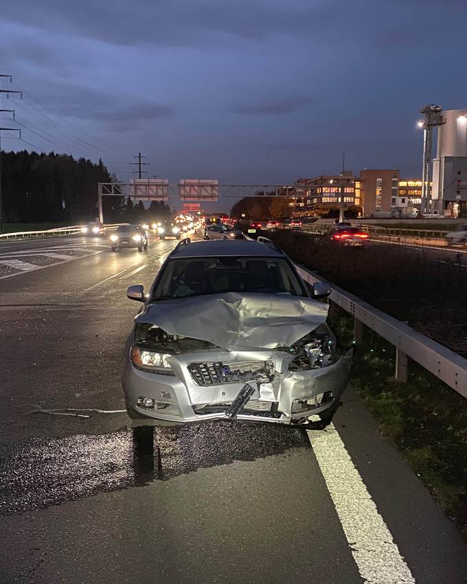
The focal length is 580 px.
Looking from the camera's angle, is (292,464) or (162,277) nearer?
(292,464)

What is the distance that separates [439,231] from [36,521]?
4798 cm

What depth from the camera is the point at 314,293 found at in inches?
254

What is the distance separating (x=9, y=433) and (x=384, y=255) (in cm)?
1547

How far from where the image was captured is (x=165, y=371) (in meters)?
4.70

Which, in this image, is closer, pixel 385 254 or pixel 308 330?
pixel 308 330

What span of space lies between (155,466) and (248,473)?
28.9 inches

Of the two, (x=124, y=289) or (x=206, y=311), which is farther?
(x=124, y=289)

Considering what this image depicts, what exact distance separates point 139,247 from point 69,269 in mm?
12251

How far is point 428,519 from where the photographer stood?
12.1 feet

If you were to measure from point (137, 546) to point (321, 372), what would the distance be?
2.05m

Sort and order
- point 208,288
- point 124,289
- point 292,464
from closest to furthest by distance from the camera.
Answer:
point 292,464 < point 208,288 < point 124,289

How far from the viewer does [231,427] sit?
5520 millimetres

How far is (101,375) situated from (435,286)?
26.1ft

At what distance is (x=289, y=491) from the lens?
4.10 metres

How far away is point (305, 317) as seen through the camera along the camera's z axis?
16.7 ft

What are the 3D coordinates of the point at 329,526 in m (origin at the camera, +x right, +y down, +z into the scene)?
(0.60, 1.45, 3.60)

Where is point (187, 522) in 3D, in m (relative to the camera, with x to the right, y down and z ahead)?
(-0.29, 1.44, 3.65)

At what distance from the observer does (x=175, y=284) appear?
652 centimetres

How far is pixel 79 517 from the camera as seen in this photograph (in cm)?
373

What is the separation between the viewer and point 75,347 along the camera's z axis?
8.95m

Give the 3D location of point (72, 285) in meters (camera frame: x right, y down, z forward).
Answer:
(-4.82, -0.20, 17.48)

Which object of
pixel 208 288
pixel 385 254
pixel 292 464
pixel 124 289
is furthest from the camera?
pixel 385 254
